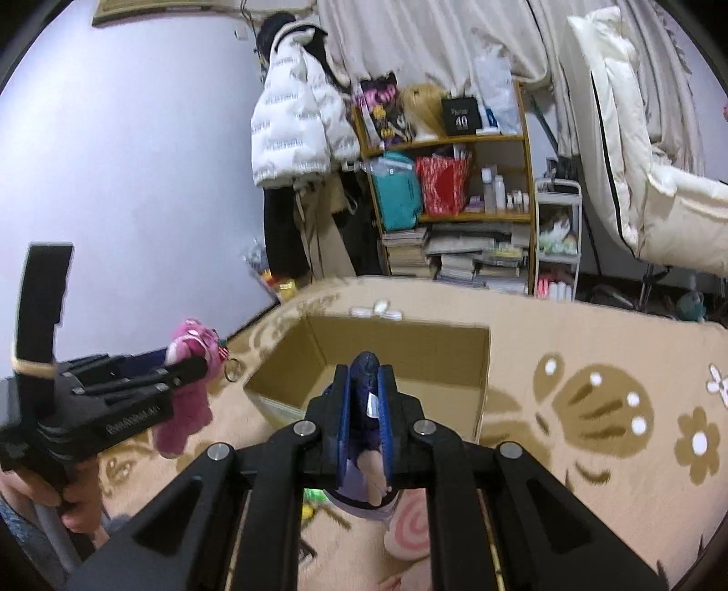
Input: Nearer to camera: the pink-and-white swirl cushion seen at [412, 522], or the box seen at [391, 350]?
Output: pink-and-white swirl cushion
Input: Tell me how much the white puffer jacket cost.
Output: The photo can't show its price.
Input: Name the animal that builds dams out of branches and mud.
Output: The beaver
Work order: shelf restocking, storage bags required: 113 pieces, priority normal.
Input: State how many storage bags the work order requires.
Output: The work order requires 113 storage bags.
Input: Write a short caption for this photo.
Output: Two grippers tidying up around an open box
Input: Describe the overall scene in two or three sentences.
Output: A black gripper holds a dark purple item above a tan surface with a brown flower and butterfly pattern, in front of an open box. At the left, a hand holds another black gripper near a pink plush. Behind them are a wooden shelf full of books and bags, hanging jackets and pale curtains.
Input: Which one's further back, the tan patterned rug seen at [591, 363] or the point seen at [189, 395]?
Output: tan patterned rug
